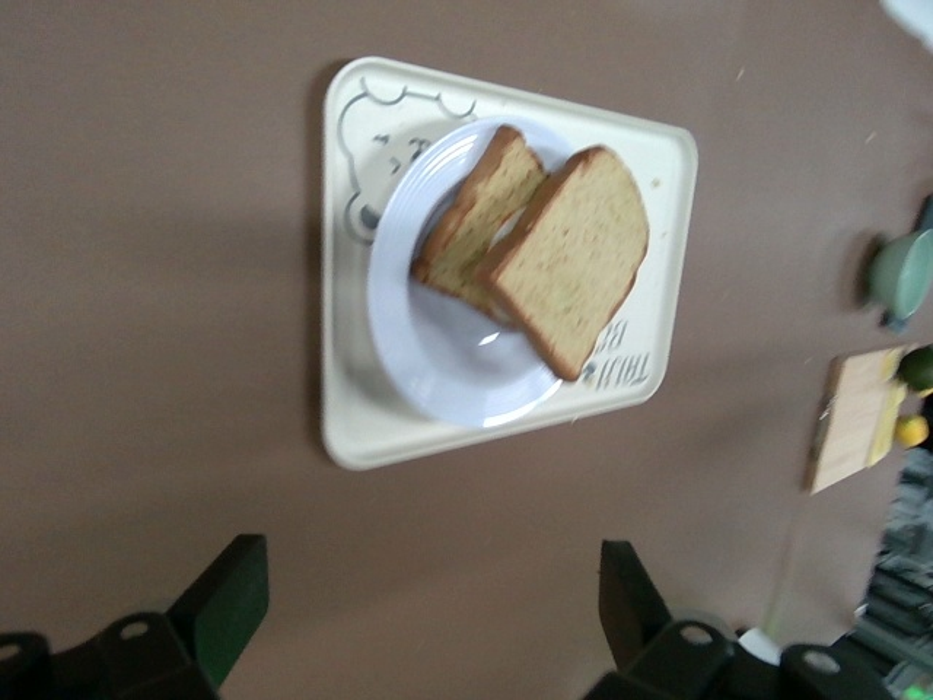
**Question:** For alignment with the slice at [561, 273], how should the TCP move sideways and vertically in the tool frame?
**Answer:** That's 3 inches right and 4 inches up.

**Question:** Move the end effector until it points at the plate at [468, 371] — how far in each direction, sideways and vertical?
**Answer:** The offset is 0 inches right and 1 inch up.

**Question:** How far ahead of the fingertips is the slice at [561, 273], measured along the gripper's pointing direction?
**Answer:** 9 inches in the pointing direction.

